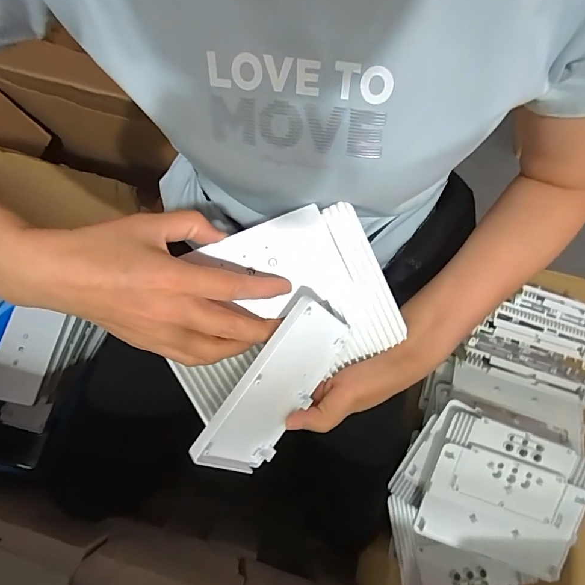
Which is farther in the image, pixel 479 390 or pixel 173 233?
pixel 479 390

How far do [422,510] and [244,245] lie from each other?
1.413 feet

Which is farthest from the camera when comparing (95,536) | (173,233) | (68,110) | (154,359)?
(68,110)

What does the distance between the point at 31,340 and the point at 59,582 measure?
0.980 ft

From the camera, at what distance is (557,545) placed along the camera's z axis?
1.609 ft

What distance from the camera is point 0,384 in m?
0.52

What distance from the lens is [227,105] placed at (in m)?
0.23

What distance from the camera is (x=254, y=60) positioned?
0.22 meters

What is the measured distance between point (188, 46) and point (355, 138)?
4.13 inches

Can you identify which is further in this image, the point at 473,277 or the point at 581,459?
the point at 581,459

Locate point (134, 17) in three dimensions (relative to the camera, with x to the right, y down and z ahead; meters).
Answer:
(-0.089, -0.154, 0.222)

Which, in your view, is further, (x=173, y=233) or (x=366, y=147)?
(x=173, y=233)

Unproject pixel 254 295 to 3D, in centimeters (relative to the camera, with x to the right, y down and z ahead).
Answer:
(-2.7, 0.2, 27.8)

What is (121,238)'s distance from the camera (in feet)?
0.82

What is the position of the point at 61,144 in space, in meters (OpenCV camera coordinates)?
(-0.612, -0.390, 1.042)

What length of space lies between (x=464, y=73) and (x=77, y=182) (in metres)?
0.60

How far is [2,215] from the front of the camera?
0.806 ft

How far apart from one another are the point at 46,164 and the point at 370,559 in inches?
31.64

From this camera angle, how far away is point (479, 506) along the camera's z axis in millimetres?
499

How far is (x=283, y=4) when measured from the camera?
198 millimetres

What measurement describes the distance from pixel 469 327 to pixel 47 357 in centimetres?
52.5

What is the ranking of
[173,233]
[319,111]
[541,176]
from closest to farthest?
[319,111] < [173,233] < [541,176]

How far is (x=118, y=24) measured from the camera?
23.1 centimetres
